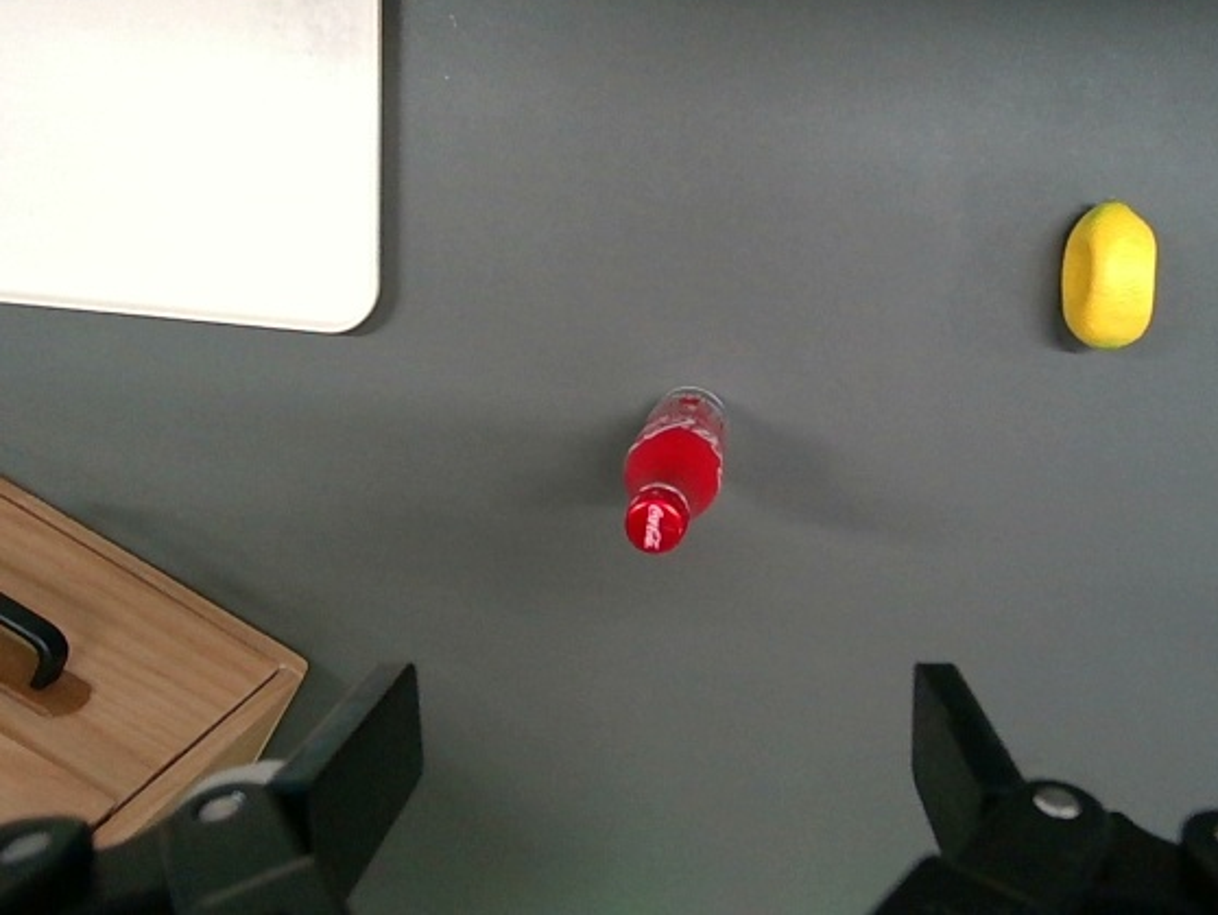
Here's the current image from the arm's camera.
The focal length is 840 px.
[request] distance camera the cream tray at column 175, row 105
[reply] ~54.1 cm.
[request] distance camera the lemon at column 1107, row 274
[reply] ~48.6 cm.
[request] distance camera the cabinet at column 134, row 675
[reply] ~52.3 cm.
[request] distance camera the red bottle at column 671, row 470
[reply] ~41.7 cm.
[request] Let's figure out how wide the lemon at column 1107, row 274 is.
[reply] ~5.5 cm.
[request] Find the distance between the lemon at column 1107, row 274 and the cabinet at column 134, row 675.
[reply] ~64.3 cm.
